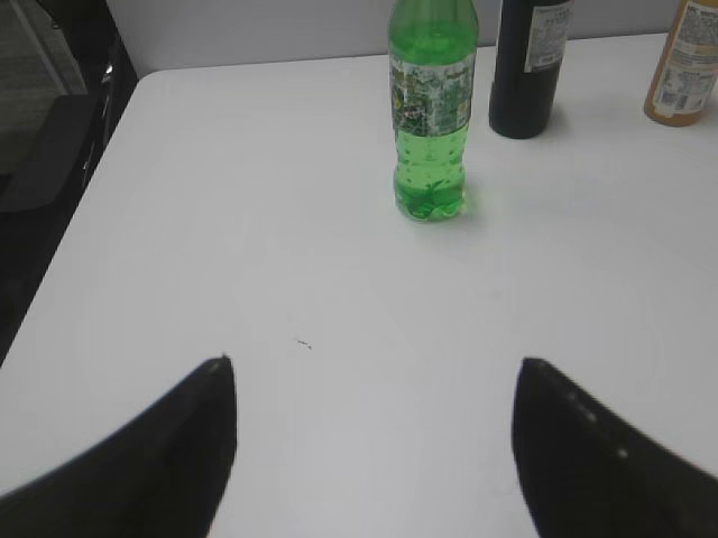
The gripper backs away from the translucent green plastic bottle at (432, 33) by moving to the left.
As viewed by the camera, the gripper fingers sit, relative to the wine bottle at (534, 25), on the left.
